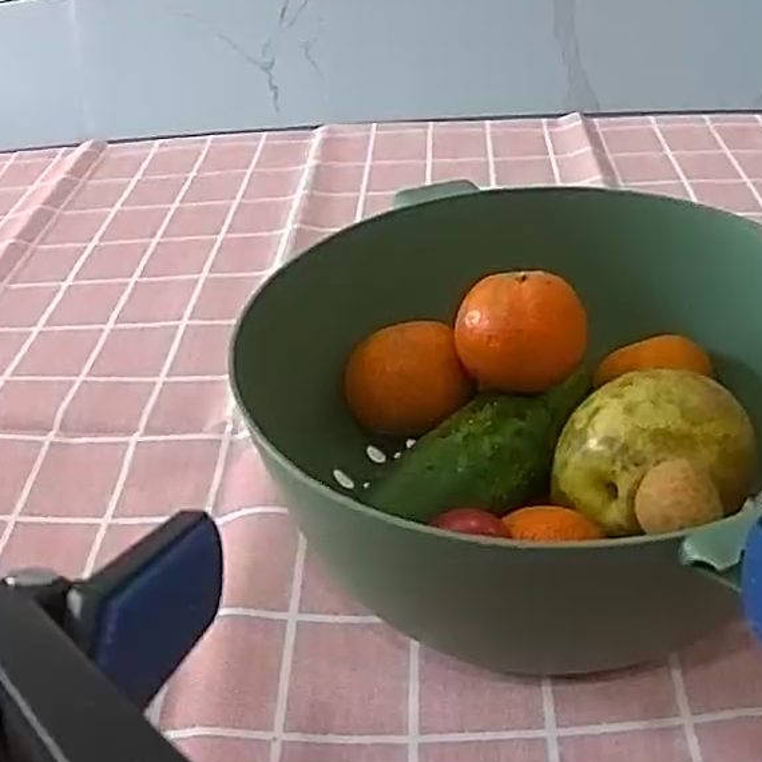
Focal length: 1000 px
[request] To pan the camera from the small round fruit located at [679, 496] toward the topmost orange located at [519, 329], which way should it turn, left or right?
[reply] left
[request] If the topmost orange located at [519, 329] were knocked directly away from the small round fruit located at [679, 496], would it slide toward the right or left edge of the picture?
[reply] left
